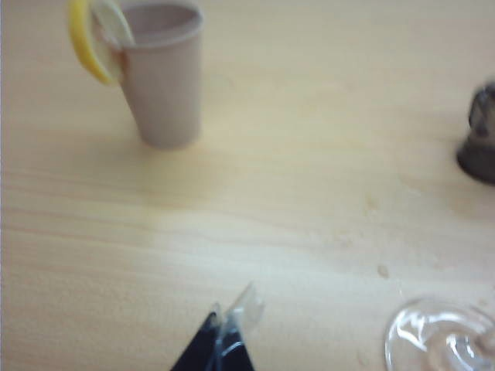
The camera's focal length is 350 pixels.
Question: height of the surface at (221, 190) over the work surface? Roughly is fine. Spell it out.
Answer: Zero centimetres

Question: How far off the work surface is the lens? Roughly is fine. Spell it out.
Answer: Nineteen centimetres

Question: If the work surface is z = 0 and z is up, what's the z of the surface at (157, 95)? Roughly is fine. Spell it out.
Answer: Five centimetres

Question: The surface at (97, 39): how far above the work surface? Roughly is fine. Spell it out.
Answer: Ten centimetres

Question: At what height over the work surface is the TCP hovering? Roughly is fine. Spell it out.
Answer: Ten centimetres

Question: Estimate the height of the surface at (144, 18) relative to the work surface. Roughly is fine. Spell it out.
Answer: Eight centimetres

